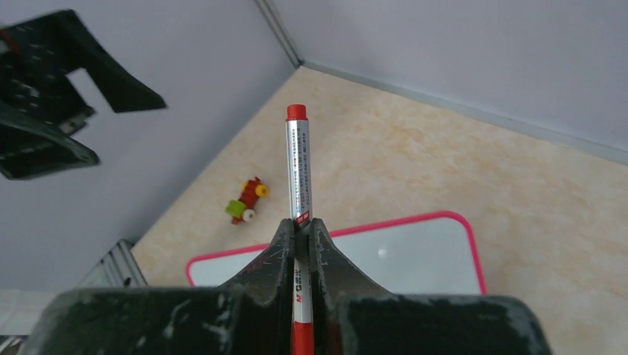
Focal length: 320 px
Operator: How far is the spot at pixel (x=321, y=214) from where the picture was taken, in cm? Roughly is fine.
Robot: 65
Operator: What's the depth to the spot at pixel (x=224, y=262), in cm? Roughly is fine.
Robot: 40
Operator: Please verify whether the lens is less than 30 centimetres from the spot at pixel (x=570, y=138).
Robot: no
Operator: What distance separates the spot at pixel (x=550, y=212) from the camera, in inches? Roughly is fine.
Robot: 19
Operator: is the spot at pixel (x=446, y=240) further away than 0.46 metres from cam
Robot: no
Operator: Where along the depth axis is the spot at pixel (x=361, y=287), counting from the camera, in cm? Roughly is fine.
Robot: 7
